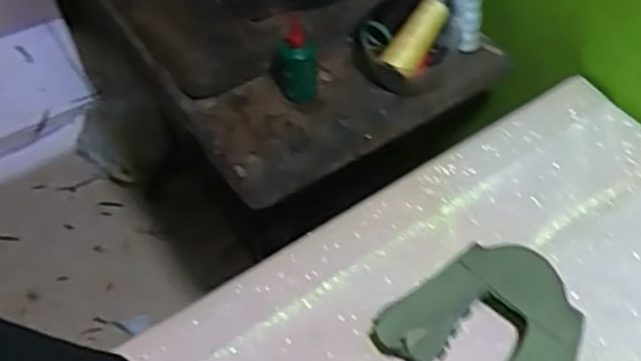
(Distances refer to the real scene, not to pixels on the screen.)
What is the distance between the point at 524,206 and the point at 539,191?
2.6cm

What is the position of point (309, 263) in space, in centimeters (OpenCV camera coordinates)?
(-0.8, 7.8, 69.7)

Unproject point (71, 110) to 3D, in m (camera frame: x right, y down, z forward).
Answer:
(-0.591, -0.178, 1.836)

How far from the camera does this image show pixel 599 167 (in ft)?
2.46

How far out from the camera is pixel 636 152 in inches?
29.74

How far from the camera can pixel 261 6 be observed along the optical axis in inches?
36.60

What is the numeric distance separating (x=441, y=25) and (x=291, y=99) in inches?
8.07

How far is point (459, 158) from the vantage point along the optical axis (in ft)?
2.50

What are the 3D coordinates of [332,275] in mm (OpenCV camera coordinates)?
(14, 89, 691)

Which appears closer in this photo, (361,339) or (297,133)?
(361,339)

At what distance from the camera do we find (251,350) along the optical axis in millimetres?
654

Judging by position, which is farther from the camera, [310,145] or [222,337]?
[310,145]

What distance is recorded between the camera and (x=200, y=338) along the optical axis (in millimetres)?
659

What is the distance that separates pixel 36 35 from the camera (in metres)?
2.00

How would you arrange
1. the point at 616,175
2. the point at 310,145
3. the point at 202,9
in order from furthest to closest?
the point at 202,9 → the point at 310,145 → the point at 616,175

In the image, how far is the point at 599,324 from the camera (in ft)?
2.07

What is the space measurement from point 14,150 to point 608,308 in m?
1.53

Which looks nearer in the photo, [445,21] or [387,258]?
[387,258]

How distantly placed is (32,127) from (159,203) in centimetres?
39.0

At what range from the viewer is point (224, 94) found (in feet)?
2.80

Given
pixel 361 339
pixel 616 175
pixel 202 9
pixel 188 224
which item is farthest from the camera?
pixel 188 224

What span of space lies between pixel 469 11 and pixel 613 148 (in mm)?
248

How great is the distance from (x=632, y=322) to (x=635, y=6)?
0.36 meters
